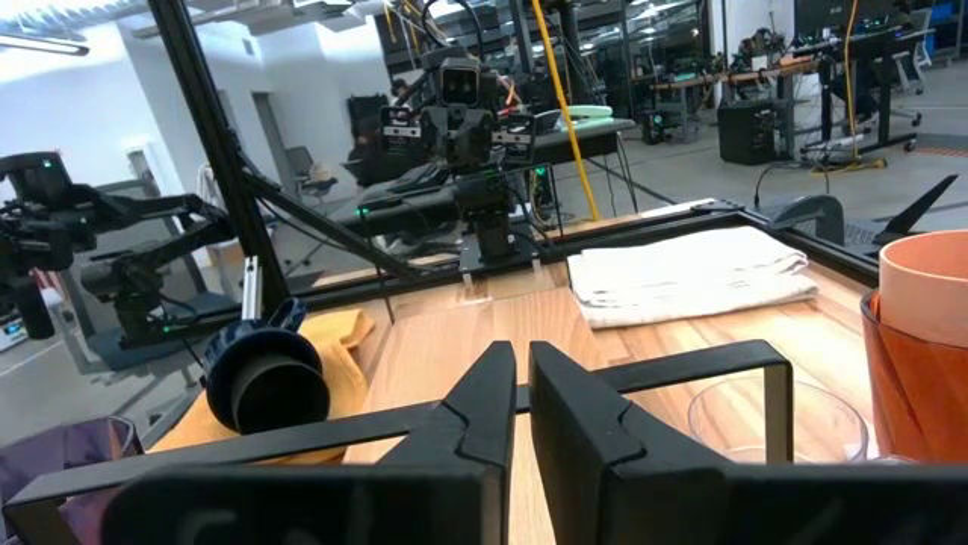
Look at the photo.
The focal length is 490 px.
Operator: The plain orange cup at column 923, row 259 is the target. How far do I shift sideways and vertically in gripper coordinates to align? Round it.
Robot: 21 cm right; 2 cm down
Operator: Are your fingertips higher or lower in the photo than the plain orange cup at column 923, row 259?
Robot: lower
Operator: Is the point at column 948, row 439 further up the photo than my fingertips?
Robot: no
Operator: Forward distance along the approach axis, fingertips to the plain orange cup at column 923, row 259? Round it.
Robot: about 14 cm
